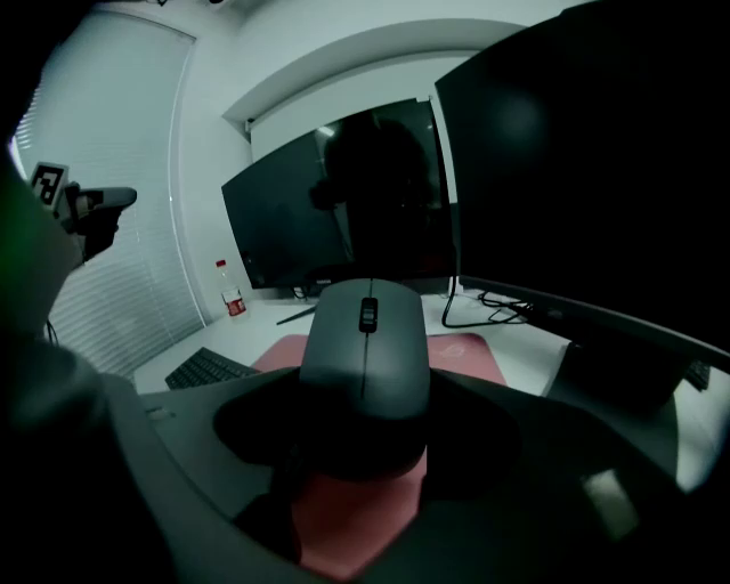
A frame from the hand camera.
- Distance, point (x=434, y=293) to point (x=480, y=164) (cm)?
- roughly 38 centimetres
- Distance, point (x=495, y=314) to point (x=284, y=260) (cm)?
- roughly 54 centimetres
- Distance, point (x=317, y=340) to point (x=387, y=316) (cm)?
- roughly 5 centimetres
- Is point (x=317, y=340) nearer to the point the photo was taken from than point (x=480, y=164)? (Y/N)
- Y
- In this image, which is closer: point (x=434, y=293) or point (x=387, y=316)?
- point (x=387, y=316)
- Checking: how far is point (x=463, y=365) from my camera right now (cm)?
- roughly 23 centimetres
